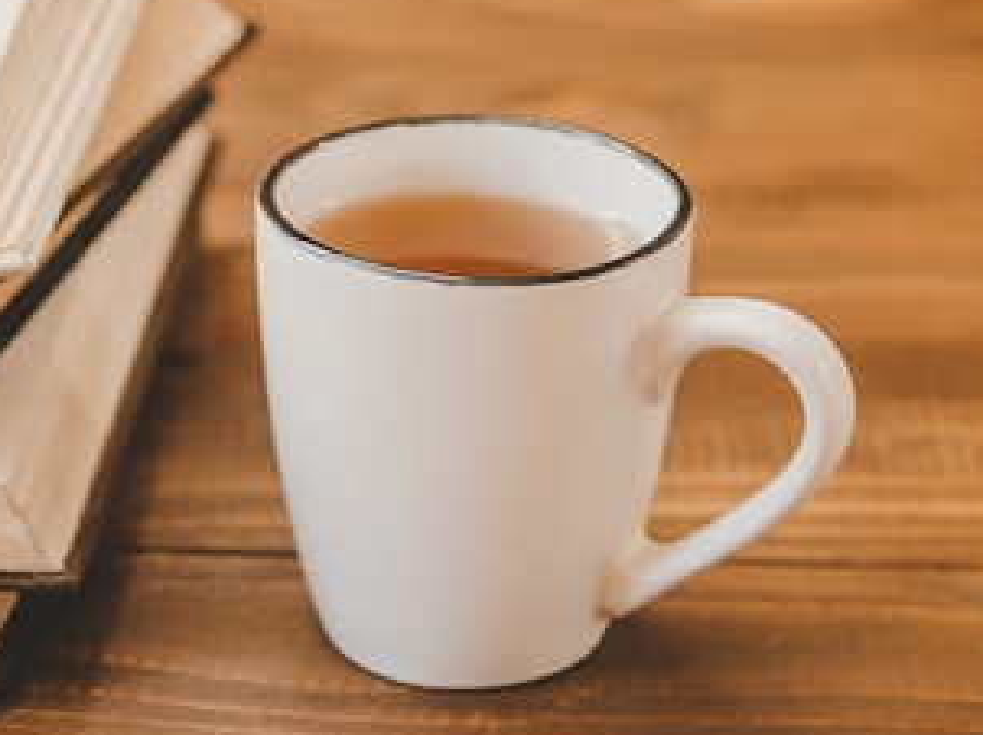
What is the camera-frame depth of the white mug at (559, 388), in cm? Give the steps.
Opposite edges: (268, 403), (855, 403)
Real size across the view ≈ 14.4 cm
Size in the image = 855 - 268 = 587 px
Focal length ≈ 2230 px
Distance from the camera = focal length * real size / size in the image = 2230 * 14.4 / 587 = 54.7 cm
